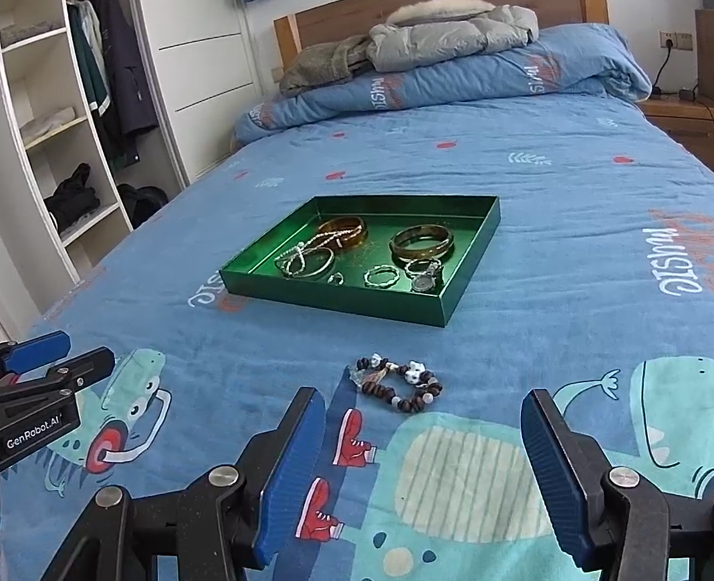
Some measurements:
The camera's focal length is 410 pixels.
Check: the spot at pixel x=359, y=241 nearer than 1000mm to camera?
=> Yep
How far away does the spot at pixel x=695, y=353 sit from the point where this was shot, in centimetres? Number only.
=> 24.2
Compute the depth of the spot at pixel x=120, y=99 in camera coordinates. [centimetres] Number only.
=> 133.3
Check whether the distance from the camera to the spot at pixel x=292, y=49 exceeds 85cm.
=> Yep
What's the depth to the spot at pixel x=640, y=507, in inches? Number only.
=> 2.3
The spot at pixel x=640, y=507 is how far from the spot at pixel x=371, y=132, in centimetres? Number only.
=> 118.9
